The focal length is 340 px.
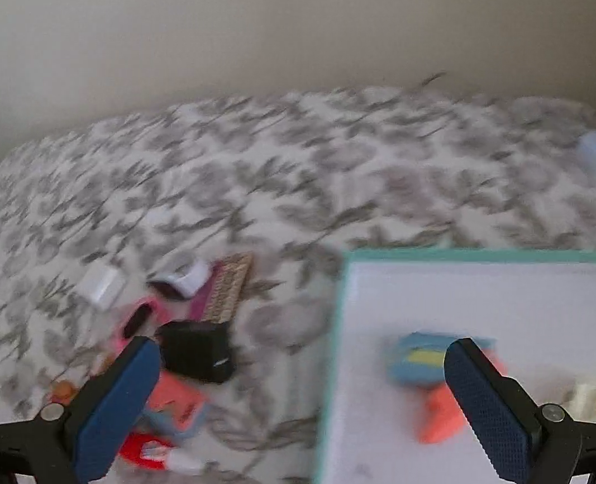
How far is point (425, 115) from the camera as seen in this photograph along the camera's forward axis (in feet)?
1.328

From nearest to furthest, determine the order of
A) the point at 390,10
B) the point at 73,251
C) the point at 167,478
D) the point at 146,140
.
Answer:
1. the point at 167,478
2. the point at 73,251
3. the point at 390,10
4. the point at 146,140

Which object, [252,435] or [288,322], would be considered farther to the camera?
[288,322]

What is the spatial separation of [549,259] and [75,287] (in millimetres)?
484

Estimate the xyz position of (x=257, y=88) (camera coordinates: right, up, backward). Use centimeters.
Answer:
(-6.8, 25.6, -53.0)

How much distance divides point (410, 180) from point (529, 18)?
0.353 meters

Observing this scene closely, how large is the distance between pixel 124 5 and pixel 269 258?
0.507 meters

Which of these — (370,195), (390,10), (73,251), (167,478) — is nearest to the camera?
(167,478)

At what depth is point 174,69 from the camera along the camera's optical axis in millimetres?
518

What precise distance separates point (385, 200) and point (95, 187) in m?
0.409

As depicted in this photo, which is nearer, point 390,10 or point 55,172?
point 390,10

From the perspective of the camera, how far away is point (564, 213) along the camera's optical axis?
28.1 cm

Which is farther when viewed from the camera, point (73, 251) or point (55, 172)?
point (55, 172)

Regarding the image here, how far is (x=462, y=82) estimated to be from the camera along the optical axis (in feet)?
1.479

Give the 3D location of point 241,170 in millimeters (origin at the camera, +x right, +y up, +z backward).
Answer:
(-68, 85, -398)

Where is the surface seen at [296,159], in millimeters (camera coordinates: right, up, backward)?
(-2, 96, -391)

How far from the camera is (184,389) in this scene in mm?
231

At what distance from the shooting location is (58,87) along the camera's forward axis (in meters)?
0.558

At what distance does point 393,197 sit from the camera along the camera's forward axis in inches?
13.07

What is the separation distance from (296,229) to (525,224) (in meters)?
0.229

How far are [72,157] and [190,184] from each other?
33.2cm

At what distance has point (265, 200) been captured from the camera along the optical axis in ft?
1.182

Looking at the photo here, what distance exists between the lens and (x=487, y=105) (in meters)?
0.406
